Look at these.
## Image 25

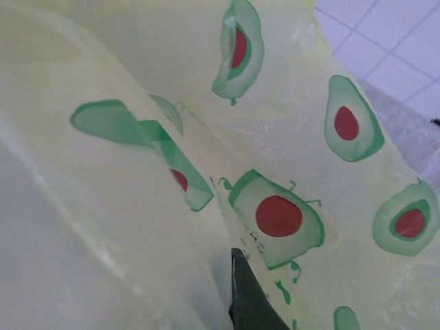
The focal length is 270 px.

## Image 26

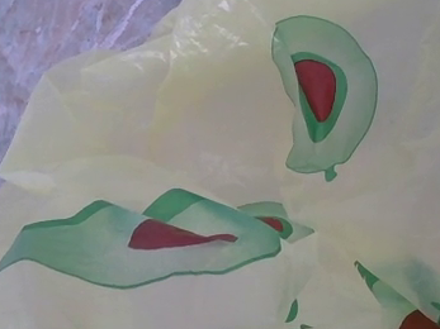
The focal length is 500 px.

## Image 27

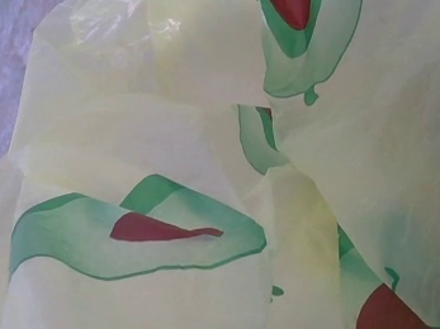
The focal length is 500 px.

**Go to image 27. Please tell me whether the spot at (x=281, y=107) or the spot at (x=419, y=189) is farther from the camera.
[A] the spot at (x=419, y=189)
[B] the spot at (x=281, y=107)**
B

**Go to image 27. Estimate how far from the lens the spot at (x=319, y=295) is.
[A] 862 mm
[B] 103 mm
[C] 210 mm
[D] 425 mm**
C

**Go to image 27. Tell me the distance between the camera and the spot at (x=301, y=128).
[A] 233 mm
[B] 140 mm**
A

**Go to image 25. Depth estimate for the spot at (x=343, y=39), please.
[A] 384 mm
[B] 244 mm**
A

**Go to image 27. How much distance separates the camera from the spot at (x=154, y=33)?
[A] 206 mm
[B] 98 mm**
A

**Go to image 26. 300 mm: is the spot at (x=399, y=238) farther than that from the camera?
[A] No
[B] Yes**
A

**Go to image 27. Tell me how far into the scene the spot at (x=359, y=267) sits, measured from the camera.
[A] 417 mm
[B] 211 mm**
B

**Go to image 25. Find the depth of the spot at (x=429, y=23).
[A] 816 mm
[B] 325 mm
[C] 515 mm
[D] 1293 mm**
B

